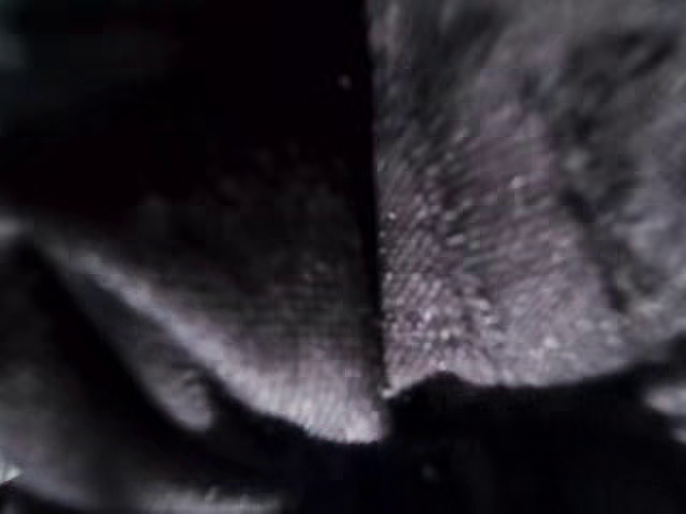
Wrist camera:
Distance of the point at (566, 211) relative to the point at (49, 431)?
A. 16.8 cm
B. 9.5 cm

B

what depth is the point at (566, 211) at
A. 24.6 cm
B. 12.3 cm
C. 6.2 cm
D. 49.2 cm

C

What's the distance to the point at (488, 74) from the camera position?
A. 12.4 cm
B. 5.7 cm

B

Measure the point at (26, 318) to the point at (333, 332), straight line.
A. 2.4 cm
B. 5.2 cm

B

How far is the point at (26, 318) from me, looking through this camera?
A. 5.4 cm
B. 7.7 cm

A

